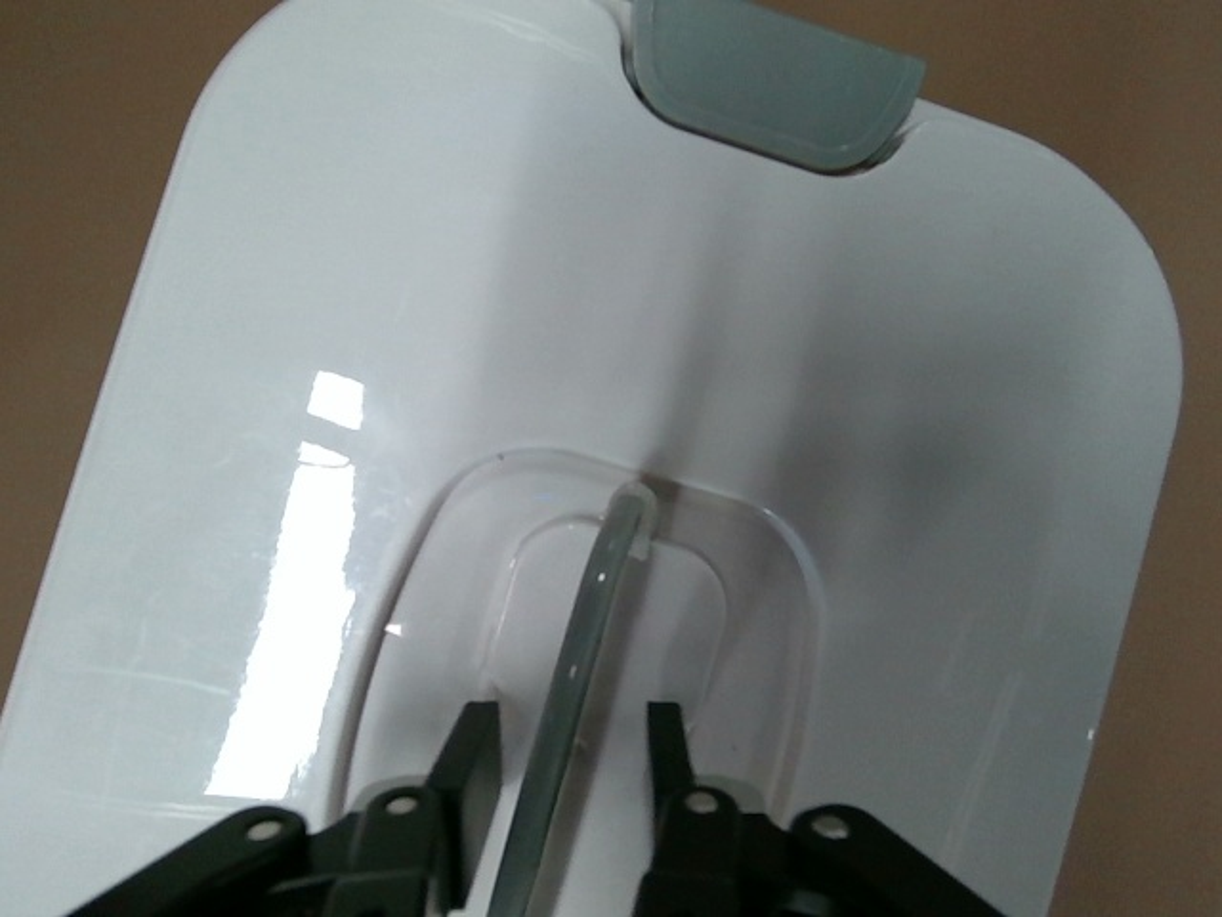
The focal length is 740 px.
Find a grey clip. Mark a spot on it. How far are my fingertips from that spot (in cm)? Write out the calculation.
Where the fingertips would meet: at (570, 746), depth: about 16.4 cm
Grey clip: at (745, 75), depth: about 17.7 cm
Ahead = object depth - fingertip depth = 17.7 - 16.4 = 1.3 cm
Right of the fingertips: about 4.1 cm
Down from the fingertips: about -15.6 cm
Straight-line distance = sqrt(ahead^2 + right^2 + down^2) = sqrt(1.3^2 + 4.1^2 + (-15.6)^2) = 16.2 cm
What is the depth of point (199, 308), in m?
0.165
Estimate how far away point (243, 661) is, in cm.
17.0
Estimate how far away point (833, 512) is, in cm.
18.2
